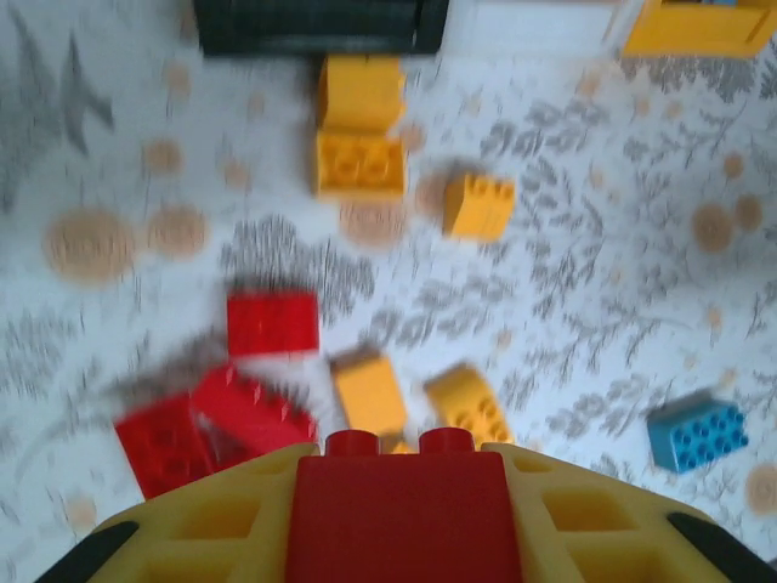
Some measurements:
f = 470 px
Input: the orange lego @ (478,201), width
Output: 3.8 centimetres.
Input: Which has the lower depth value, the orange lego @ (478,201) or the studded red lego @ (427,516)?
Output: The studded red lego.
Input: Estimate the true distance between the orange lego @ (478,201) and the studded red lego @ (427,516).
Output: 21.6 centimetres.
